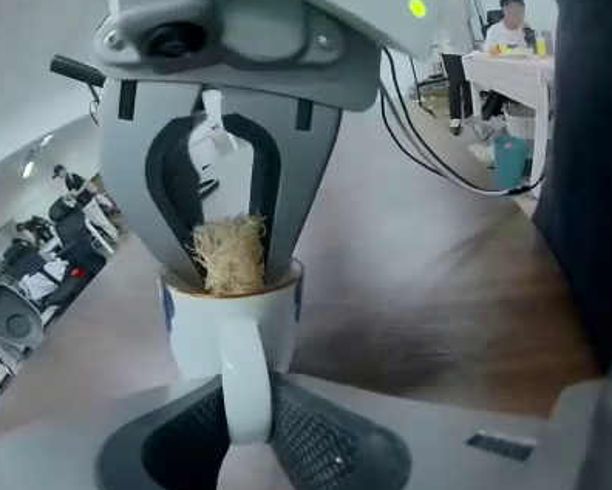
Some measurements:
> Which is the more distant of the scourer at (231, 254) and the spot at (173, 74)?
A: the spot at (173, 74) B: the scourer at (231, 254)
B
> Which is the more distant of the white cup at (227, 323) and the spot at (73, 289)?
A: the spot at (73, 289) B: the white cup at (227, 323)
A
> Which is the more distant of the spot at (54, 277) and the spot at (278, 73)?
A: the spot at (54, 277) B: the spot at (278, 73)
A
